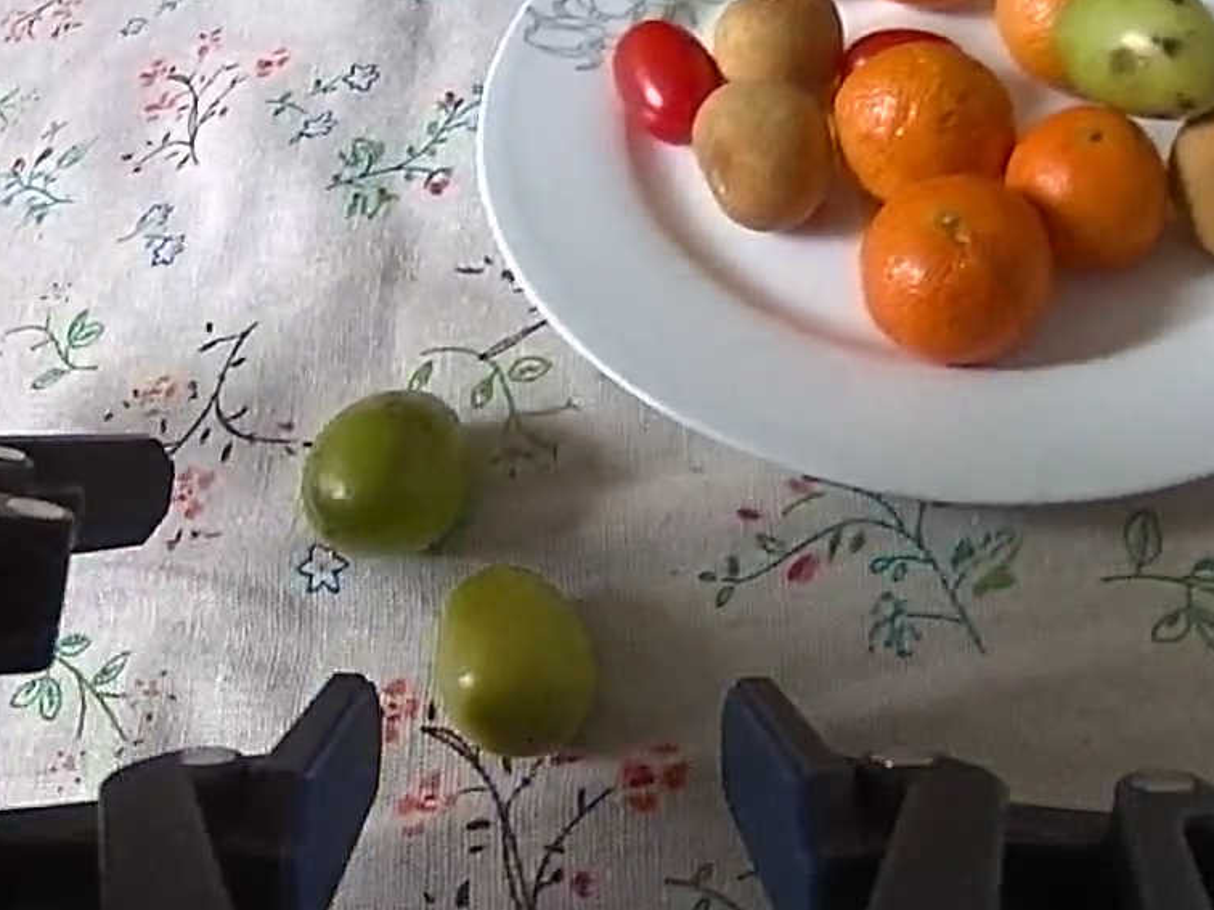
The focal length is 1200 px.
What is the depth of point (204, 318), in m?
0.258
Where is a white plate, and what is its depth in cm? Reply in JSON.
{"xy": [1181, 368], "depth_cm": 18.1}
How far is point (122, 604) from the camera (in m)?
0.217
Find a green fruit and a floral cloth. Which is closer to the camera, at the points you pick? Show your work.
Green fruit: at (511, 644), depth ≈ 17.3 cm
Floral cloth: at (127, 151), depth ≈ 30.4 cm
Comparison: 17.3 < 30.4
Closer: green fruit
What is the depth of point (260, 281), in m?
0.257
